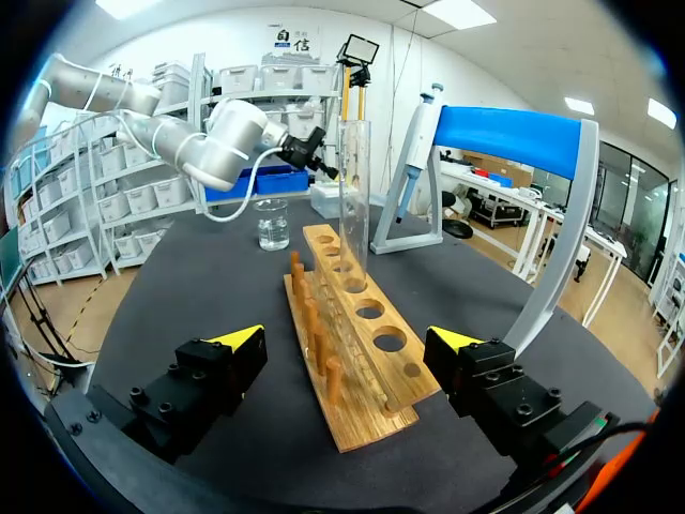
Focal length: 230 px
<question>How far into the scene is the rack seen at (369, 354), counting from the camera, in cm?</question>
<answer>12.1 centimetres</answer>
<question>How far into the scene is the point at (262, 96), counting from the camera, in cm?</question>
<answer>134.7 centimetres</answer>
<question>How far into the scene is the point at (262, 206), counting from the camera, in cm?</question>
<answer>38.6 centimetres</answer>
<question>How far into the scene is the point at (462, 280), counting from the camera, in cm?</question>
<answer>33.6 centimetres</answer>
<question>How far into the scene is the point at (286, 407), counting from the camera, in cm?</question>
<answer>15.7 centimetres</answer>
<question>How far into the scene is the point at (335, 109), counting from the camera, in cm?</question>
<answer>184.7 centimetres</answer>
